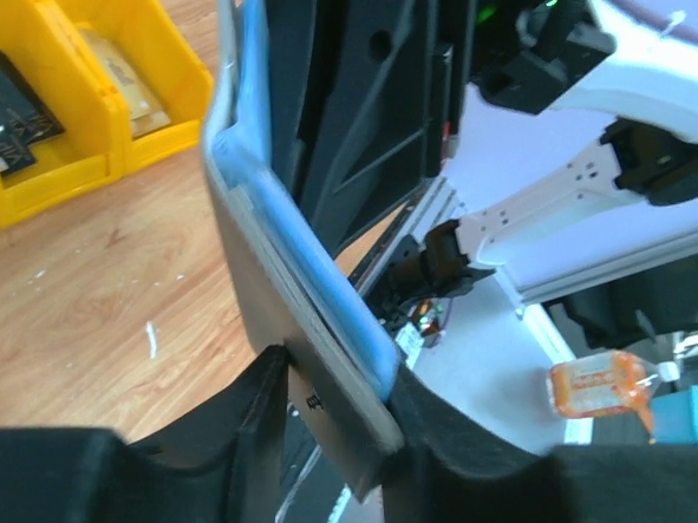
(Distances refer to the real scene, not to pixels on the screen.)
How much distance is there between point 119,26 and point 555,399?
898 mm

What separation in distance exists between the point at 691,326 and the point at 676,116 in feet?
7.857

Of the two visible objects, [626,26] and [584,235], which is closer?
[626,26]

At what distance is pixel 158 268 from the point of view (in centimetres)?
48.2

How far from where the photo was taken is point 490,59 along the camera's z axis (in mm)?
261

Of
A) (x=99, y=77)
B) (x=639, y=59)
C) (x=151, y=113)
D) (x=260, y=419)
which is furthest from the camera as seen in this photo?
(x=151, y=113)

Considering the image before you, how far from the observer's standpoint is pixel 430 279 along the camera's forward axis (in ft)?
2.190

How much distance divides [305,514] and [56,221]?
0.361 meters

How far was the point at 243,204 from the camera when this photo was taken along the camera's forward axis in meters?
0.108

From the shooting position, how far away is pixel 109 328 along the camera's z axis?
429 mm

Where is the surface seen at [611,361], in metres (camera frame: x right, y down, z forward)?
(0.452, 0.174, 0.890)

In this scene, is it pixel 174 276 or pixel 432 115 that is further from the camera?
pixel 174 276

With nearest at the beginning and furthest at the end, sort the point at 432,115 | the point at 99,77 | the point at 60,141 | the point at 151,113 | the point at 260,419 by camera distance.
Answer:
the point at 260,419, the point at 432,115, the point at 99,77, the point at 60,141, the point at 151,113

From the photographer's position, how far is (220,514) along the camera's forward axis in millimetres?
67

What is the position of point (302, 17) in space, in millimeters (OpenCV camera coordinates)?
(-14, -75, 158)

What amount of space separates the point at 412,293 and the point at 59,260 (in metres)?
0.437

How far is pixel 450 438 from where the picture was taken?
0.072 m

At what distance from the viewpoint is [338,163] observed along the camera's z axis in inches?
6.27

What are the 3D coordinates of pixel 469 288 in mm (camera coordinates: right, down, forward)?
(150, 34, 646)

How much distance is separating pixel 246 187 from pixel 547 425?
0.949 m

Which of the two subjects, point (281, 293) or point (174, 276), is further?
point (174, 276)

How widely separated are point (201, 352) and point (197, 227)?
0.437 ft

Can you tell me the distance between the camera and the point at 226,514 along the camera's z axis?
0.070 meters
